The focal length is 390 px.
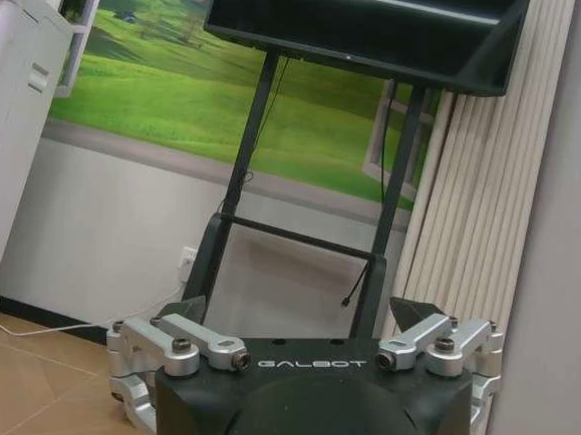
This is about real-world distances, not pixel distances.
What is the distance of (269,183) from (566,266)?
953 mm

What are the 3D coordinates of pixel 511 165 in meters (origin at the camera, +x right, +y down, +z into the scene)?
(0.718, -0.168, 1.292)

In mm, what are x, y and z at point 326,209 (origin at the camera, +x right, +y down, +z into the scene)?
(131, -27, 1445)

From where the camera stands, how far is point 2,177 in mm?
1164

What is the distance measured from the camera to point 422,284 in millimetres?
1272

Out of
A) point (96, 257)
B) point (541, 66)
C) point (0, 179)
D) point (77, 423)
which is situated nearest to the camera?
point (77, 423)

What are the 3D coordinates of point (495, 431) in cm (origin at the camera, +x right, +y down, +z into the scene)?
(62.6, 65.7, 121.6)

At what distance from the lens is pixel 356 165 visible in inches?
57.16

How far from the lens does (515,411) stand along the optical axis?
3.791ft

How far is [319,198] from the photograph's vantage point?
57.03 inches

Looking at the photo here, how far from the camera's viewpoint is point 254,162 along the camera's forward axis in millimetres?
1465

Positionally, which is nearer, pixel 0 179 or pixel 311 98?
pixel 0 179

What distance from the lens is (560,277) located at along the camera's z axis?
112.0 centimetres

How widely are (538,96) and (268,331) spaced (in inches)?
47.92

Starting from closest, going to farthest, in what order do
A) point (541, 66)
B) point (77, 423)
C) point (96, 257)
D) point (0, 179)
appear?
point (77, 423), point (0, 179), point (541, 66), point (96, 257)

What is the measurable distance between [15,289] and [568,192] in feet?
6.349

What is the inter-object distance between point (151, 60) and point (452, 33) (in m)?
1.080

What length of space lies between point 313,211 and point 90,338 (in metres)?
0.952

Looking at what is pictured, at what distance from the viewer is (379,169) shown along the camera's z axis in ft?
4.761

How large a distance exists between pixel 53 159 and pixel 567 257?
5.811ft

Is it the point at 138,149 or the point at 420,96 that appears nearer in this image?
the point at 420,96

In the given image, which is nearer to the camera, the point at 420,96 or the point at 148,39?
the point at 420,96

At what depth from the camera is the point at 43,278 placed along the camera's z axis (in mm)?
1468
